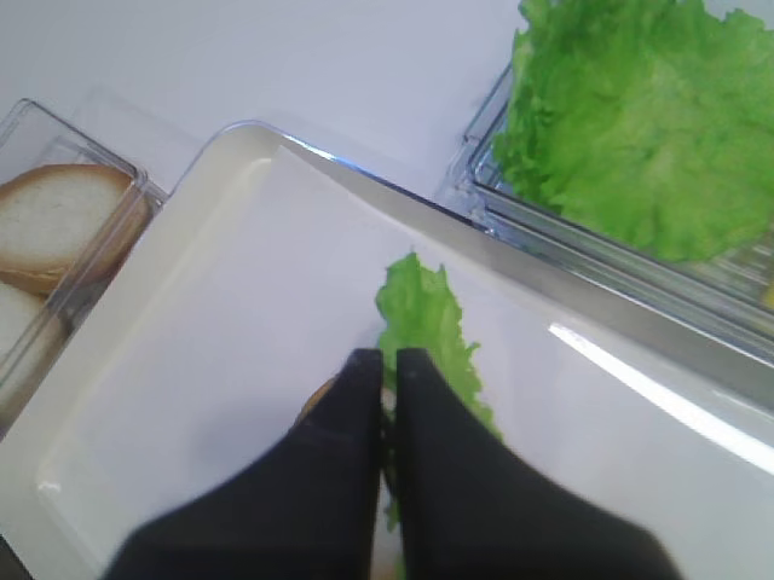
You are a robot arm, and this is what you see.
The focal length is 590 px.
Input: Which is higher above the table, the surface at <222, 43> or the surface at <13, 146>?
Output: The surface at <13, 146> is higher.
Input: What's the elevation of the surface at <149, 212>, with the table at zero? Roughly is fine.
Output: It's 18 mm up.
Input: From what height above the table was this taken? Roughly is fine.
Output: The camera is at 262 mm.
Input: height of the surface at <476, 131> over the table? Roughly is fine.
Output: Its height is 68 mm.
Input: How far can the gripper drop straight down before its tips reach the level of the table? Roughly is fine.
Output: The tips are 147 mm up.
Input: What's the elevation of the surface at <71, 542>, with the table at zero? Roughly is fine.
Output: It's 0 mm up.
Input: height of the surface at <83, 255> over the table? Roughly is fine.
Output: It's 46 mm up.
